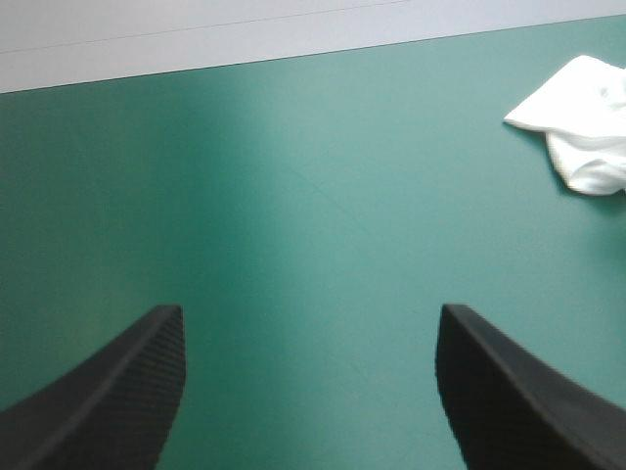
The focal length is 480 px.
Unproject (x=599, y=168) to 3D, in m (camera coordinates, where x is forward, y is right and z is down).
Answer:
(0.460, 0.272, -0.040)

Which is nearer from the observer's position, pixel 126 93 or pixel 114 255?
pixel 114 255

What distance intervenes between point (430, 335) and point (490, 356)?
0.292 metres

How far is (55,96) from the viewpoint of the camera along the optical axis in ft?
1.997

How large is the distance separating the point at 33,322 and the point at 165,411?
0.350 m

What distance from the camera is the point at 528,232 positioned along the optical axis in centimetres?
43.0

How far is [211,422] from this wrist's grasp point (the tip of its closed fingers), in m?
0.253

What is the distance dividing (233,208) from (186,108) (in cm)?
17.9

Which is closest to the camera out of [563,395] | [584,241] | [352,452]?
[563,395]

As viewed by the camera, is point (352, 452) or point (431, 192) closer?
point (352, 452)

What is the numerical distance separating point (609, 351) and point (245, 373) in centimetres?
26.3

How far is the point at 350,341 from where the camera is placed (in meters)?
0.369

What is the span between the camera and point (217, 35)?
2.004 feet

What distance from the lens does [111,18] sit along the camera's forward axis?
57.9cm

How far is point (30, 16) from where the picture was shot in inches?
22.21

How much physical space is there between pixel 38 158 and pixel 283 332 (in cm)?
34.9

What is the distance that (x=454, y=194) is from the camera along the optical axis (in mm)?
465

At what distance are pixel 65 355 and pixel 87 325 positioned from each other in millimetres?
27

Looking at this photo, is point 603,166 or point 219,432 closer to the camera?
point 219,432

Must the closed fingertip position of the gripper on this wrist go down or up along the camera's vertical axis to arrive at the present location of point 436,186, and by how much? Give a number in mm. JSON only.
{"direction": "up", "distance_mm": 55}

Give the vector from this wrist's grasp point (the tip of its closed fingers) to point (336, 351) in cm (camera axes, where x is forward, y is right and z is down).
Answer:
(24.4, 1.9, 7.4)

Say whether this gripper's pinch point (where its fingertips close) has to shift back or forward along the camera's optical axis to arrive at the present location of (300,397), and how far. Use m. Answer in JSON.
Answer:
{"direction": "forward", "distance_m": 0.223}

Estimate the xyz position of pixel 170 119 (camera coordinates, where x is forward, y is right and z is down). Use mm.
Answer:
(566, -162, -106)

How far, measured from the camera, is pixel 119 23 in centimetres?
58.4

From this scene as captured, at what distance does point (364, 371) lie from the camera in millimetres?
352

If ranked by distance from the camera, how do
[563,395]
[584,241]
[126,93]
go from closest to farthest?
1. [563,395]
2. [584,241]
3. [126,93]

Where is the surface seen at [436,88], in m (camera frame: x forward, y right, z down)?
(0.580, 0.152, -0.146)
